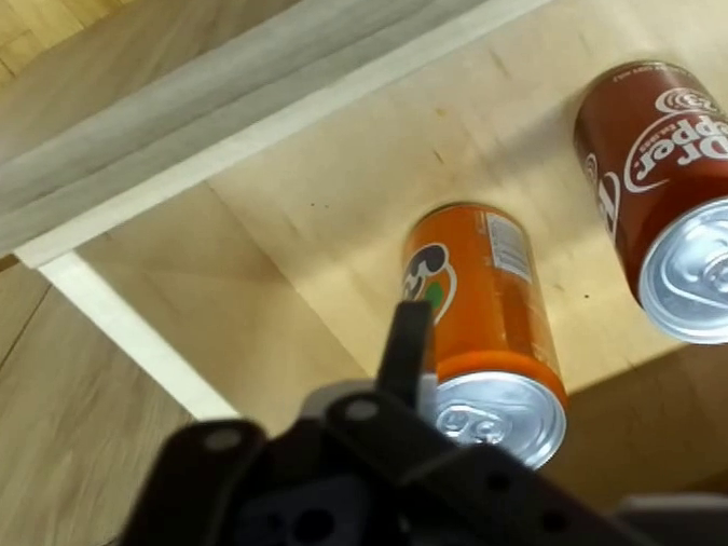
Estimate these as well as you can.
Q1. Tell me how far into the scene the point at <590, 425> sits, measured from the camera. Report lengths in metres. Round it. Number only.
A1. 0.41

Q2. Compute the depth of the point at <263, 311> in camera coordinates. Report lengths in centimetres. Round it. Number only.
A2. 33

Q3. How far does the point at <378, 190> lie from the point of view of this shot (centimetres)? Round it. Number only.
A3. 33

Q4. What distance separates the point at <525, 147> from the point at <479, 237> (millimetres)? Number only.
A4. 44

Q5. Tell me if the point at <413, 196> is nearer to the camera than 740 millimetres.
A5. Yes.

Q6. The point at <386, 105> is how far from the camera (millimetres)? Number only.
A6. 308

